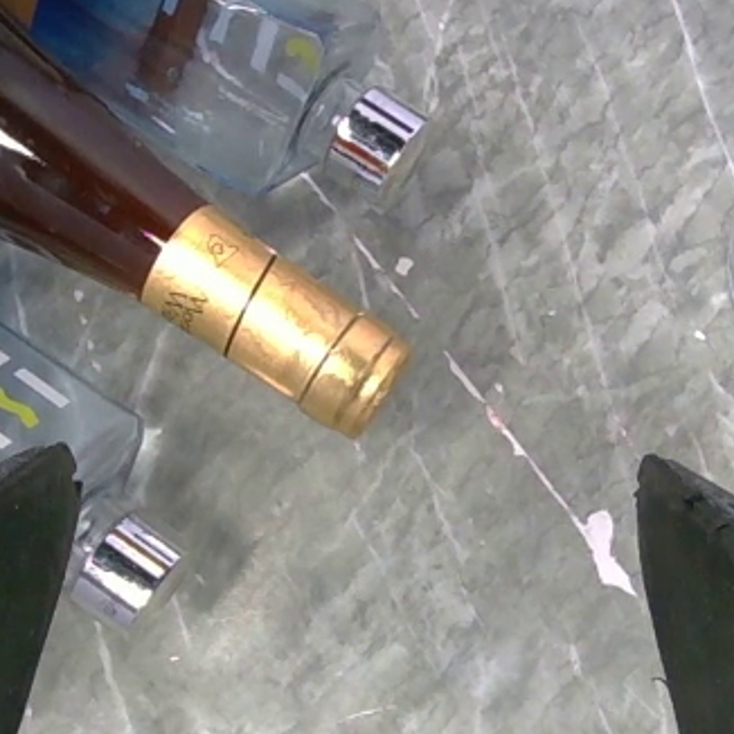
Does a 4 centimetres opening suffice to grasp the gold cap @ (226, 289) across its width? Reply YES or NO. YES
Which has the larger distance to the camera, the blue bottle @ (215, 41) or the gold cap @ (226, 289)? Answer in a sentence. The blue bottle is the farther one.
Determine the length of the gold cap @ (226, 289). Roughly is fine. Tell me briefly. Around 6 centimetres, longest side.
